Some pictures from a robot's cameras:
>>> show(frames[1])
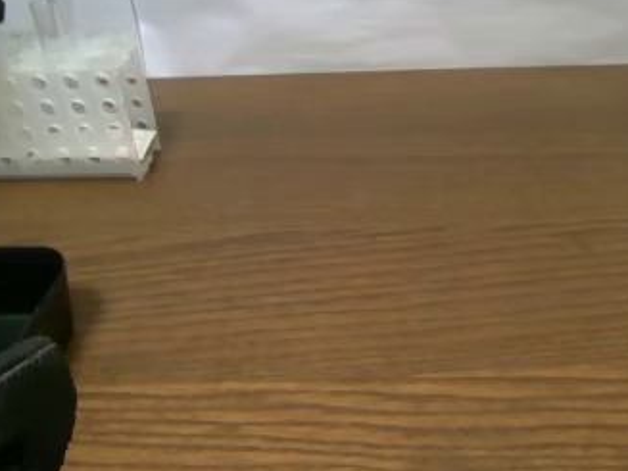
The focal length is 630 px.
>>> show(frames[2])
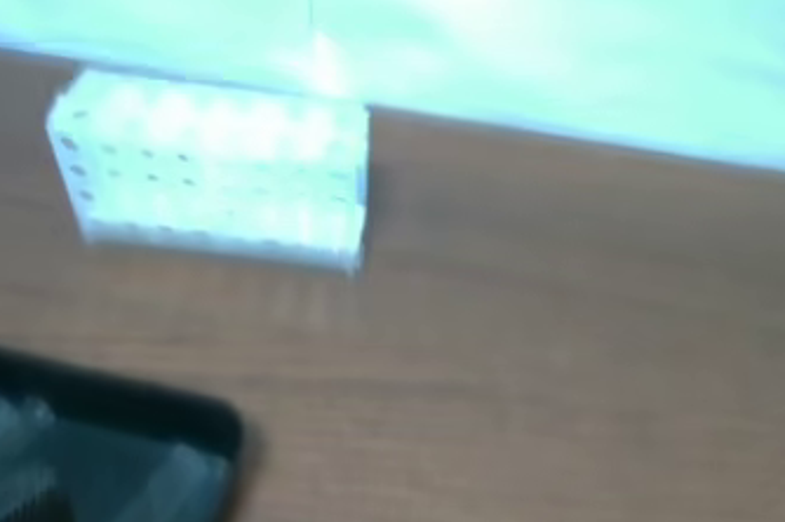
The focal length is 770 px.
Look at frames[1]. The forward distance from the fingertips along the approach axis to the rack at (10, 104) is 308 millimeters.
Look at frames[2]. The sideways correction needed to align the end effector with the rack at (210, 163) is 158 millimeters left.
